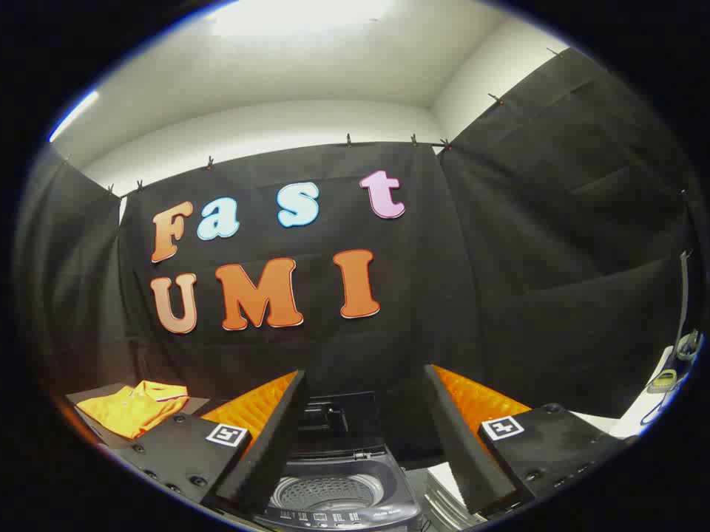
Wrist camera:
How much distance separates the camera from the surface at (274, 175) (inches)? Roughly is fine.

~43 in

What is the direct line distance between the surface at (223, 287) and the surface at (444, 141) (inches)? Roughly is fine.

~63 in

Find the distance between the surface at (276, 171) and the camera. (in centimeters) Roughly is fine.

~111 cm

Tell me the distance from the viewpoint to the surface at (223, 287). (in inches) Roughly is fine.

~38 in

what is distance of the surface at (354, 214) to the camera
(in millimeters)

~1099 mm

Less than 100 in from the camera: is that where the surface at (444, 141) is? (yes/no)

yes

